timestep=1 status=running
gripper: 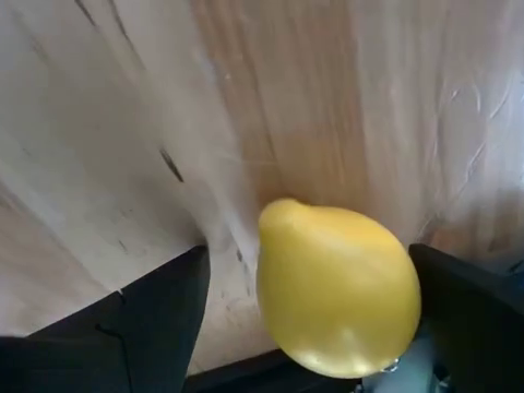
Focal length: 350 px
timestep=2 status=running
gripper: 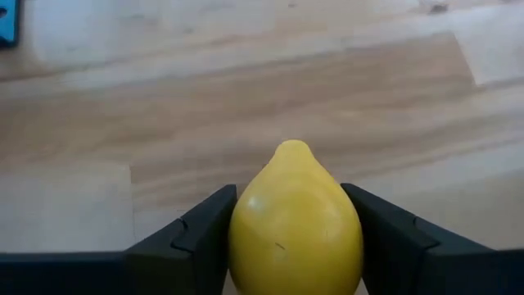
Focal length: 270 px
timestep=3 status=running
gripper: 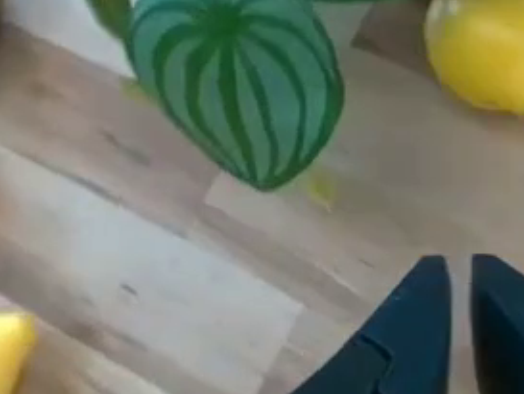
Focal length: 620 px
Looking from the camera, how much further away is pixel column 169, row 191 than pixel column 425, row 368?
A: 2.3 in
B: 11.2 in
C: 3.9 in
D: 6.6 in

D

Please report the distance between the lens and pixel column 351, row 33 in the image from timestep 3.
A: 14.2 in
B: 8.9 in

B

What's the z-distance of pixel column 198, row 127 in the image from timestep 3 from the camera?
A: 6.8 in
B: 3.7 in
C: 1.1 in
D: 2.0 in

A

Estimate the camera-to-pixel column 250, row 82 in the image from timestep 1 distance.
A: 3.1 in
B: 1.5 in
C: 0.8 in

A

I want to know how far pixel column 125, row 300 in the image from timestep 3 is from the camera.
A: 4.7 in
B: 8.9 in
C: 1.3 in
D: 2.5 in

B

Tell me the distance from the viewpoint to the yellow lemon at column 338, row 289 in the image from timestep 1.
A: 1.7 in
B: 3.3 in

B

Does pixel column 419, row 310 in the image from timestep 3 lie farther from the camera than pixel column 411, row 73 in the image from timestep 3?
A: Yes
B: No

B

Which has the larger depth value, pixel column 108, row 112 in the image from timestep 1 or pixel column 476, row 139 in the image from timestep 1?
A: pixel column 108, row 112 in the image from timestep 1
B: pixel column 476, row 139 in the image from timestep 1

B

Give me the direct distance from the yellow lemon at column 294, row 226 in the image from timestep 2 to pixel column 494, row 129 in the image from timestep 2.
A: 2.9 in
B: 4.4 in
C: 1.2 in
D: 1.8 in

B

